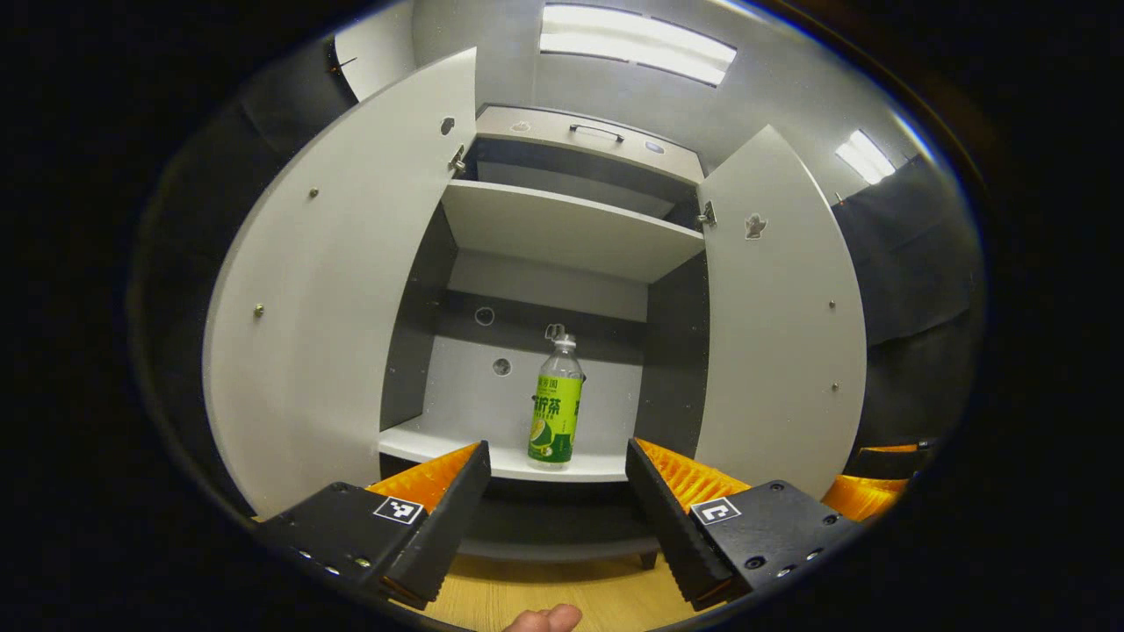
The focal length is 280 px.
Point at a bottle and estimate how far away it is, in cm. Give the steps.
Pixel: (556, 403)
Edge pixels: (536, 391), (581, 399)
Apparent size = √((581 - 536)² + (399 - 391)²) = 46 px
Real size ≈ 5.9 cm
Distance = focal length × real size / apparent size = 280 × 5.9 / 46 = 35.9 cm
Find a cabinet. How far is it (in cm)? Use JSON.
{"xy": [571, 230], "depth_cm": 47.7}
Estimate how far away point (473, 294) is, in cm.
57.8
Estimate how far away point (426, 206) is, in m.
0.311
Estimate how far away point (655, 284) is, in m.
0.629
